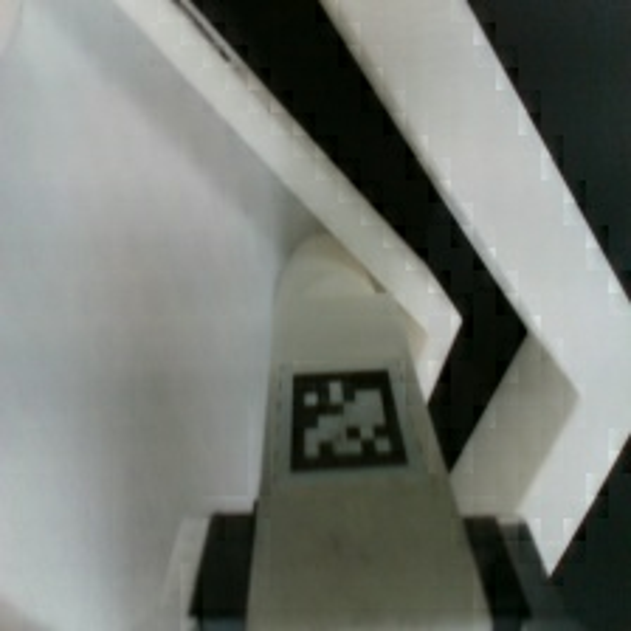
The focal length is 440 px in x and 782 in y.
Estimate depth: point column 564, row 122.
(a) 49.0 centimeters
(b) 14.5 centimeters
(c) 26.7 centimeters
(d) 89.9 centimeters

(b)

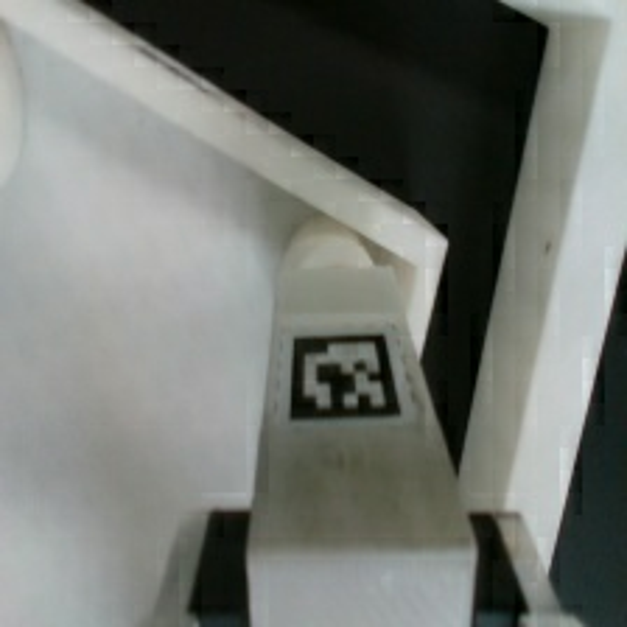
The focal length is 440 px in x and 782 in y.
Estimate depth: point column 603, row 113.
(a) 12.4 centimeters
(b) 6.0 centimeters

(a)

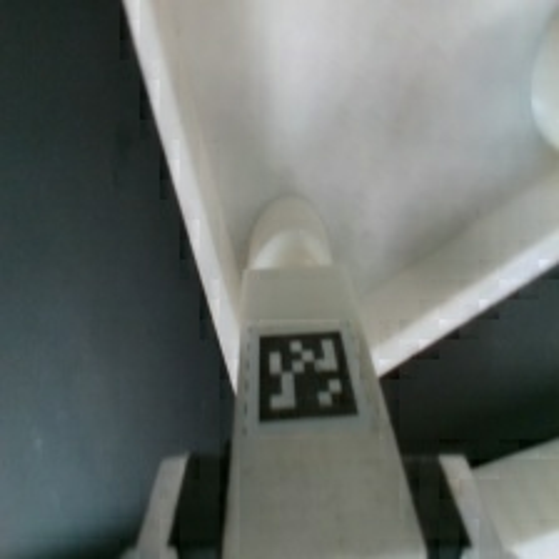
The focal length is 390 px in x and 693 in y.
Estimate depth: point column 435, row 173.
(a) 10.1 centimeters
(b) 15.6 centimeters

(b)

